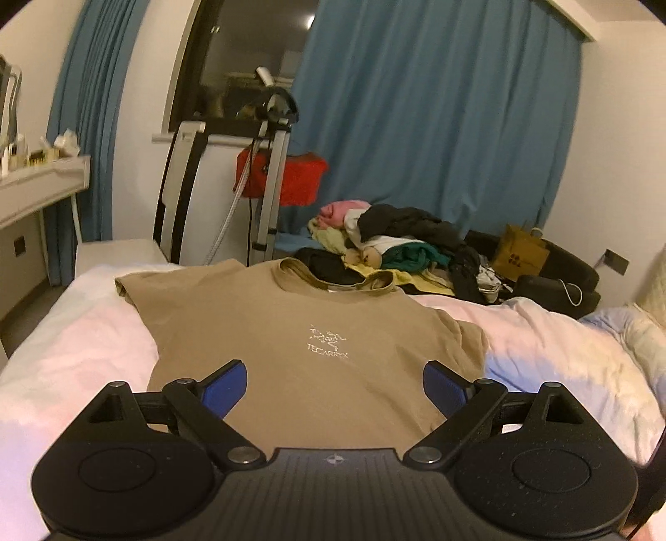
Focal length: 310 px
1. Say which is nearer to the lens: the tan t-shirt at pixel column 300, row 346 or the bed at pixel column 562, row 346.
tan t-shirt
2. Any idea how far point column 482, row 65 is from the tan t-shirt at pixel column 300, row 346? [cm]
177.4
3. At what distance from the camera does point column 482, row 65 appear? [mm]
1254
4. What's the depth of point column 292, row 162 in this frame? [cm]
111.9
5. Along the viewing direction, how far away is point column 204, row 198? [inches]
59.0
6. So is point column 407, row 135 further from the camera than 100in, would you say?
no
